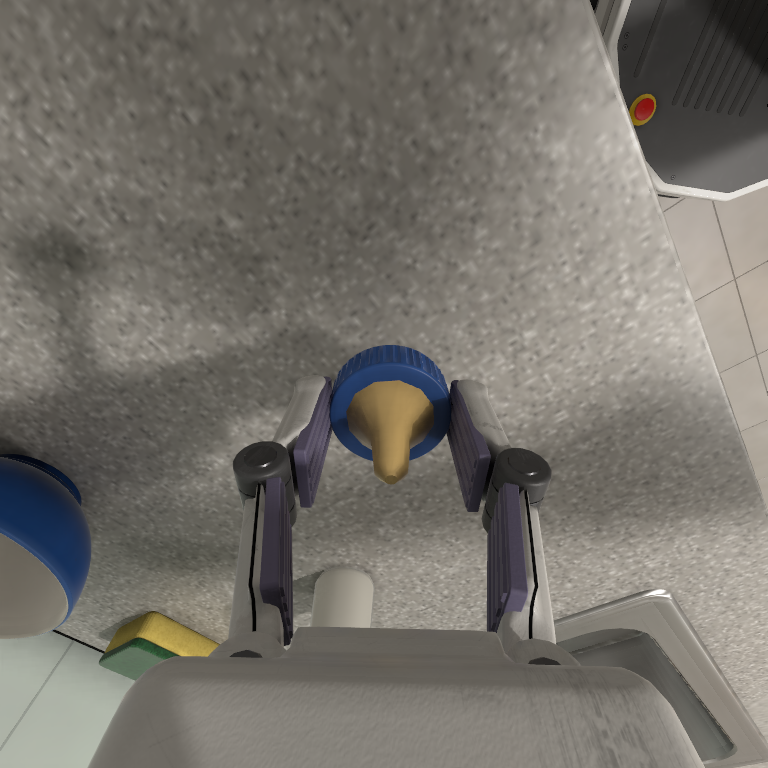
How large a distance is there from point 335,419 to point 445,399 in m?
0.042

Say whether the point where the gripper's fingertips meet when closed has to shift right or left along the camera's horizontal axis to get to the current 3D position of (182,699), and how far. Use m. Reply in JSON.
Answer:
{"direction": "left", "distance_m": 0.027}

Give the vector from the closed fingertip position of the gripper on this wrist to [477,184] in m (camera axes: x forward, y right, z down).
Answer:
(0.033, 0.041, -0.107)

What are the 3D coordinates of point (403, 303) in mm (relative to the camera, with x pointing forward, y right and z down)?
(198, 11, -44)

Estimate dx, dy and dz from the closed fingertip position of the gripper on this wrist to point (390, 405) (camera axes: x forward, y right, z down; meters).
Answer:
(-0.009, 0.000, -0.007)

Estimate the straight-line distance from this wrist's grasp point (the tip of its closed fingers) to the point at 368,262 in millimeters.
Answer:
93

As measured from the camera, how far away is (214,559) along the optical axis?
12.40 inches

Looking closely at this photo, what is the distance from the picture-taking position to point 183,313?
20.2 centimetres

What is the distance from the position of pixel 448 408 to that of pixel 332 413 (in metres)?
0.044

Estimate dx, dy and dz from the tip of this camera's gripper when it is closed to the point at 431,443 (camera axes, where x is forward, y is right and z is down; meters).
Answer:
(0.009, 0.017, 0.009)

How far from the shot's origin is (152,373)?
0.729ft

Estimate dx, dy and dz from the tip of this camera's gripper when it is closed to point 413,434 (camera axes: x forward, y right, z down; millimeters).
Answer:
(-8, 8, 3)

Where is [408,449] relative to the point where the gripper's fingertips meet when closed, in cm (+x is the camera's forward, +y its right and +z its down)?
(-1.6, 0.6, 0.7)

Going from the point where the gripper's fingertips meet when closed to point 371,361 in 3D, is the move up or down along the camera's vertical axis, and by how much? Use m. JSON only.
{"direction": "up", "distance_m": 0.023}

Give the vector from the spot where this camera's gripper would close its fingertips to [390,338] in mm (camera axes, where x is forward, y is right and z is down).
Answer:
(73, 1, -41)

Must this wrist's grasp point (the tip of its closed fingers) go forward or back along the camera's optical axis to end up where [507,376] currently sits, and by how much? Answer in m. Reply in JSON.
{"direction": "forward", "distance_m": 0.084}

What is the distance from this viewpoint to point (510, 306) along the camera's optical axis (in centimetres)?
19.8

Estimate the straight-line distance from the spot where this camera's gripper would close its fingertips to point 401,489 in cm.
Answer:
14.8

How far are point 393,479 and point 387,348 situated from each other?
51mm

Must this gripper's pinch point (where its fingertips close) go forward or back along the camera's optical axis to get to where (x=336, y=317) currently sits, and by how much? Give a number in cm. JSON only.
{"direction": "forward", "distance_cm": 6.7}
